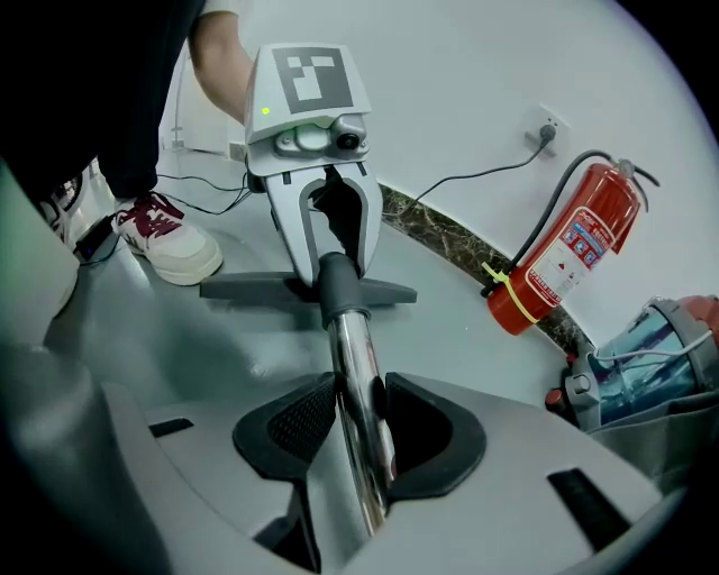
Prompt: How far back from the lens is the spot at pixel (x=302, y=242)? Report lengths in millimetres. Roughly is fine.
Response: About 131 millimeters

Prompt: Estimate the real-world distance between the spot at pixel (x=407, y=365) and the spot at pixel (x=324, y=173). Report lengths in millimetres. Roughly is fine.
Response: About 242 millimeters

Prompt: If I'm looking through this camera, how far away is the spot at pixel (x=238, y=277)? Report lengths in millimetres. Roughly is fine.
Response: About 156 millimeters

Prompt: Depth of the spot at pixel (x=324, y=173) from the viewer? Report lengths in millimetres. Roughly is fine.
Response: About 124 millimeters

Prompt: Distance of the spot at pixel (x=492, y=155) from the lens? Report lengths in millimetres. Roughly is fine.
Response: About 264 millimeters

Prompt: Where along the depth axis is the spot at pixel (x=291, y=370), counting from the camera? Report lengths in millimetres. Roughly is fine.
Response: About 176 millimeters

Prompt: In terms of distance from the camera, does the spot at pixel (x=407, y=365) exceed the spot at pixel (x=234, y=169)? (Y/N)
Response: N

